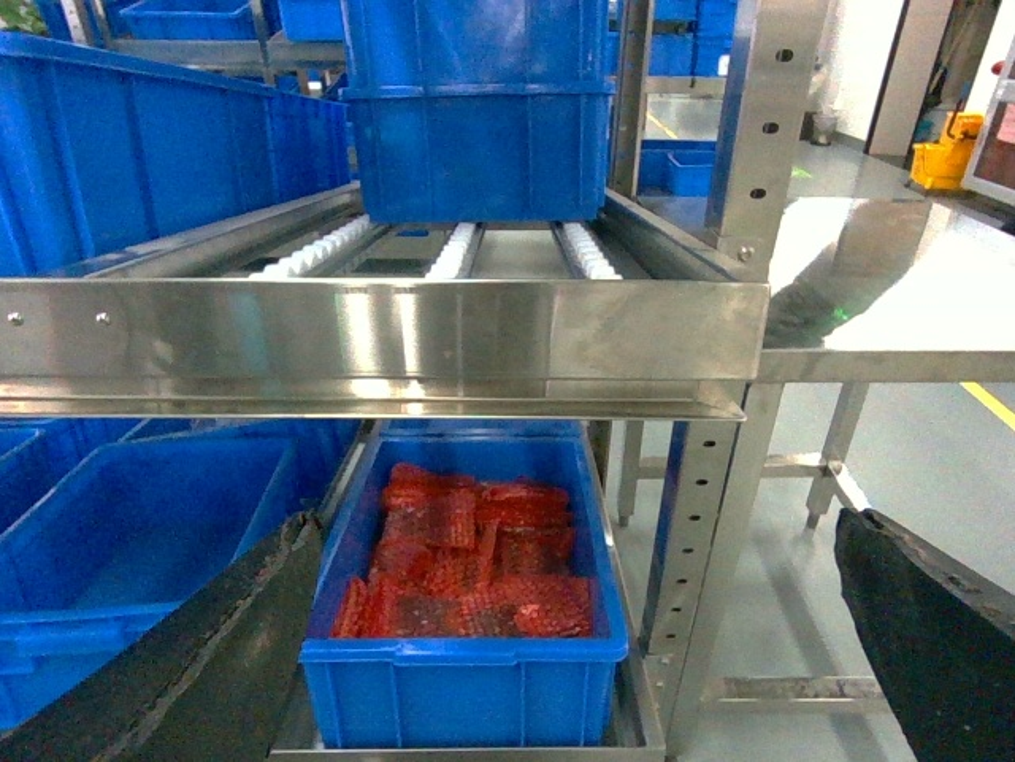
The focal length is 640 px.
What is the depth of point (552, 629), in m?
0.759
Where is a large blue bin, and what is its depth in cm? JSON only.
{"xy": [478, 99], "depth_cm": 80.2}
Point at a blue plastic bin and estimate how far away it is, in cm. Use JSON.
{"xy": [421, 691], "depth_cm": 66.8}
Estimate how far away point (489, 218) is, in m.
0.867
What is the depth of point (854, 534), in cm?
9.6
